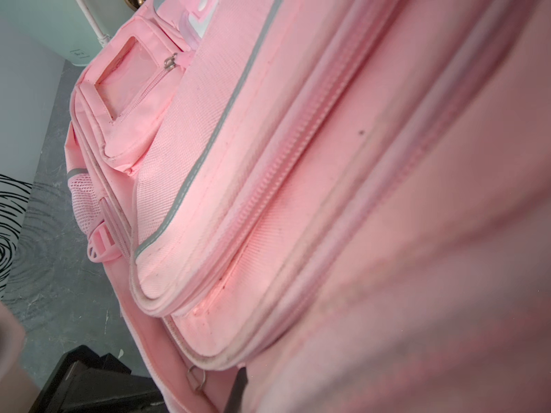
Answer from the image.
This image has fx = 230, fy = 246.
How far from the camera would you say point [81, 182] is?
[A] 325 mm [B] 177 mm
[B] 177 mm
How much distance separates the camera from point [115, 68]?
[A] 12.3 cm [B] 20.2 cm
[B] 20.2 cm
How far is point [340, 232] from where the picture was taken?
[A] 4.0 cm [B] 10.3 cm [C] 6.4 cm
[C] 6.4 cm
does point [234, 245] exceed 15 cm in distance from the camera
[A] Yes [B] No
[B] No
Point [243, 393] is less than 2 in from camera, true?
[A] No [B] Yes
[A] No
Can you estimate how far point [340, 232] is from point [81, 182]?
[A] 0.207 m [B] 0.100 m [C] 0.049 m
[A] 0.207 m
